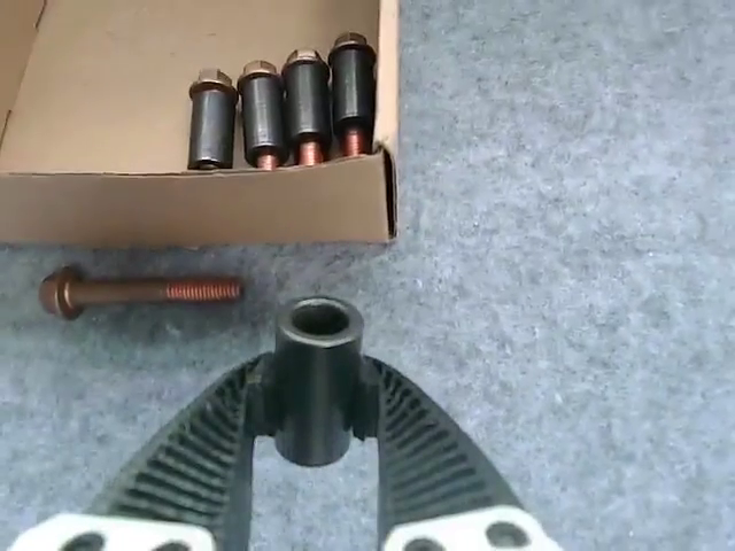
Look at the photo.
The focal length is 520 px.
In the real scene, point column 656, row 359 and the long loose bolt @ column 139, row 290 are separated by 19.8 cm, point to point.
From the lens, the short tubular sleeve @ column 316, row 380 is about 10.8 cm away.
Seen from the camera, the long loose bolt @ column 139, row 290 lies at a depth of 20.3 cm.
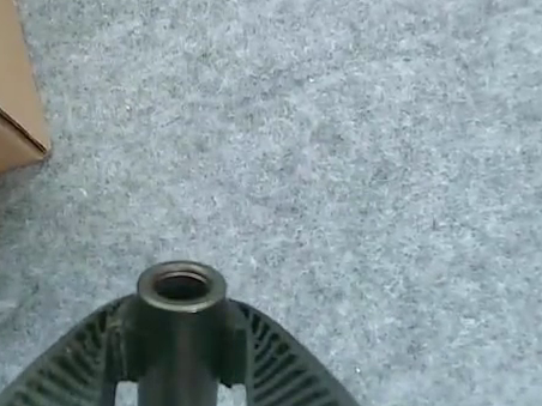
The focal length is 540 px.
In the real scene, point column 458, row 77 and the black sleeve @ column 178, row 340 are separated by 12.4 cm, point to point.
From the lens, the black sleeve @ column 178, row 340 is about 10.9 cm away.
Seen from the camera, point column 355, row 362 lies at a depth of 15.6 cm.
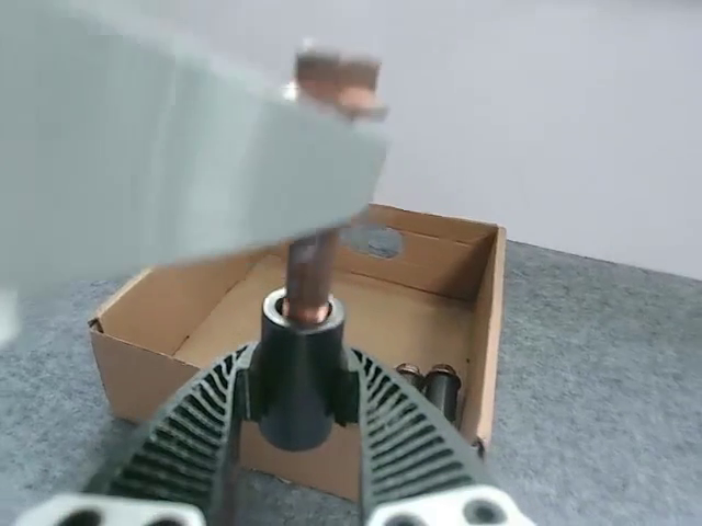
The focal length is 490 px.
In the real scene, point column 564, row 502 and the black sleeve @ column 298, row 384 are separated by 18.8 cm, point to point.
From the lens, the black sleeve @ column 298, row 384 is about 10.9 cm away.
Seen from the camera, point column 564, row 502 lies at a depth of 23.4 cm.
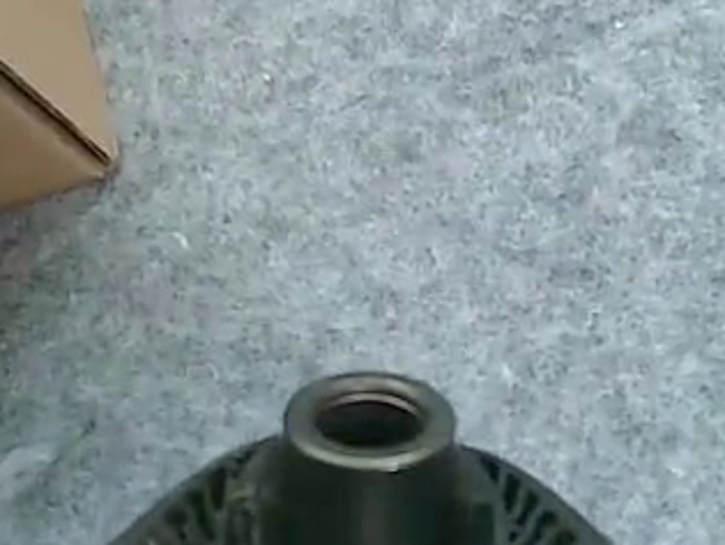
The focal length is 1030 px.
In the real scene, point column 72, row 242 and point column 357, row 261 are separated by 5.0 cm, point to point.
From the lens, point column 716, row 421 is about 15.4 cm away.
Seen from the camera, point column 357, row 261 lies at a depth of 17.4 cm.
